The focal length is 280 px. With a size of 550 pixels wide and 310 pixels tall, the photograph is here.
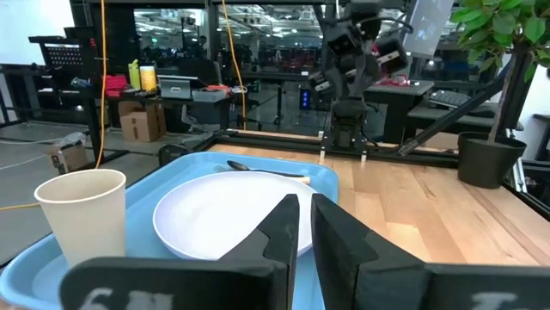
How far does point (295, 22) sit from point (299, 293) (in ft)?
12.26

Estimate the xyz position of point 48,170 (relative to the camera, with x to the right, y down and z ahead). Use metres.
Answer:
(-2.401, 0.132, 2.886)

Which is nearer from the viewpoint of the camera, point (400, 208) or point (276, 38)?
point (400, 208)

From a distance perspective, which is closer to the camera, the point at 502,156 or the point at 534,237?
the point at 534,237

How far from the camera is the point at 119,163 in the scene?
9.839 feet

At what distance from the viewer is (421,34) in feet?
3.82

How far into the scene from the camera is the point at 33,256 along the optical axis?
1.046 ft

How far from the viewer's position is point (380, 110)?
3.965ft

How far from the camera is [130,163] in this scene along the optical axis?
118.45 inches

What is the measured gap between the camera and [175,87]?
6.847ft

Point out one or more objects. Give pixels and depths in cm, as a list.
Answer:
- cup (82, 214): 27.8 cm

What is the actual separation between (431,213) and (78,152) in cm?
341.2

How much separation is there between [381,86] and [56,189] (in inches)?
48.17

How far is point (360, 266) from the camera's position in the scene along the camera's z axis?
0.187ft

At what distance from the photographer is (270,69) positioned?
368.9cm

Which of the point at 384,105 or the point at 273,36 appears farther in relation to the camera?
the point at 273,36

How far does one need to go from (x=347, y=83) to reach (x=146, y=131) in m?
3.47

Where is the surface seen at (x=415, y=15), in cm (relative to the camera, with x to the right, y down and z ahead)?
(53.5, -55.1, 106.8)
